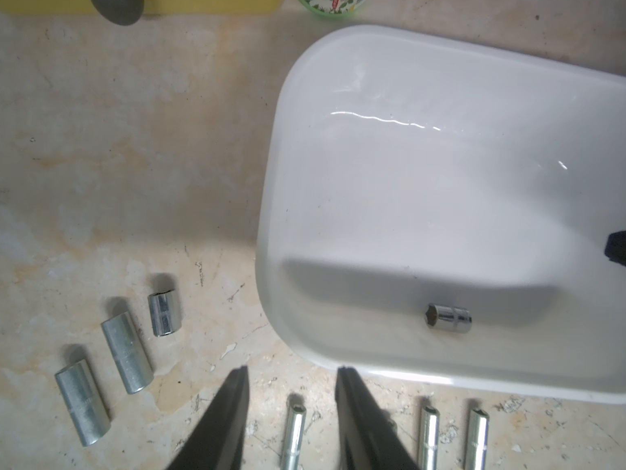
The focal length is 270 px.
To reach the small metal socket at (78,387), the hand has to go left.
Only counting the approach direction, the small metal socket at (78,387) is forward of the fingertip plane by 5 centimeters.
